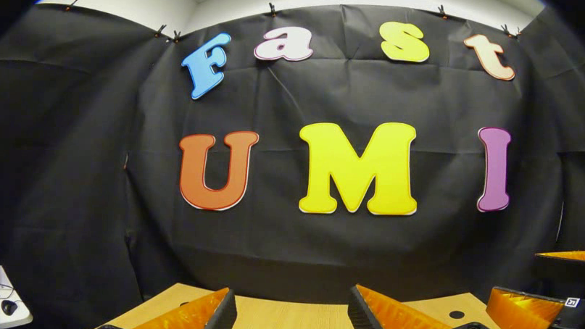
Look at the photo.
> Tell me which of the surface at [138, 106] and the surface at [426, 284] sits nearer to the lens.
the surface at [426, 284]
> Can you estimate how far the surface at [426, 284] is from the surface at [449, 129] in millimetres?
546 millimeters
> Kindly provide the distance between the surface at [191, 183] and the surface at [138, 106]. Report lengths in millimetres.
508 millimeters
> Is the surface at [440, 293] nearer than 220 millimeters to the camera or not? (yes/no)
no
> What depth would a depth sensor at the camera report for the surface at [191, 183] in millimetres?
715 millimeters
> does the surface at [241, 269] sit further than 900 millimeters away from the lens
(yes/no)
no
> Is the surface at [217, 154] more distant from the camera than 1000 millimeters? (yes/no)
no
